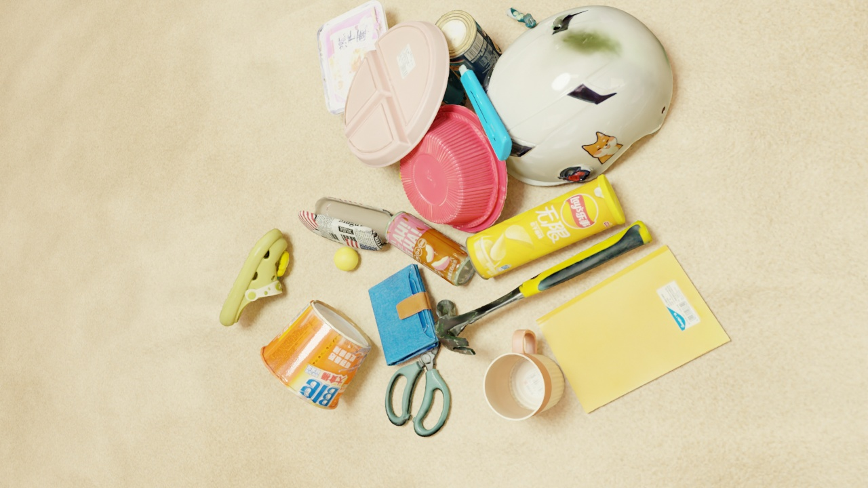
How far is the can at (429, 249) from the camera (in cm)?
94.9
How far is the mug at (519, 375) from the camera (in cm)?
83.1
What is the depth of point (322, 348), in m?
0.912
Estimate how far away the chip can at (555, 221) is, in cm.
86.7
